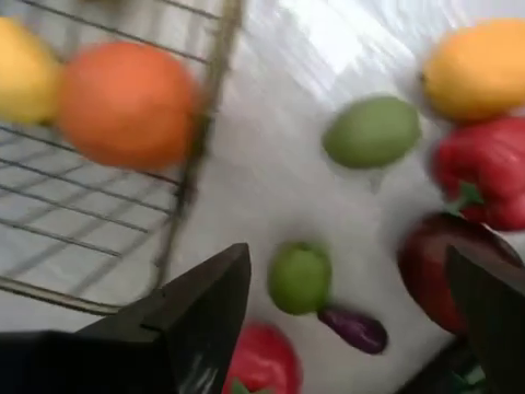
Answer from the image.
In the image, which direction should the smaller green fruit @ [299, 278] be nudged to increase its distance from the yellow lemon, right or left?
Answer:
left
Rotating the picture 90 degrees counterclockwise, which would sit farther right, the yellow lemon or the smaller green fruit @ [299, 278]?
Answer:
the smaller green fruit
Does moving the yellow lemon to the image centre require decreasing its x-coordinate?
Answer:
yes
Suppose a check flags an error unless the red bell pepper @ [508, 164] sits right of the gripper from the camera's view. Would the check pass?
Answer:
yes
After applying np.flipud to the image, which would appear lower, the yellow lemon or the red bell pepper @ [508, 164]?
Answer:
the yellow lemon
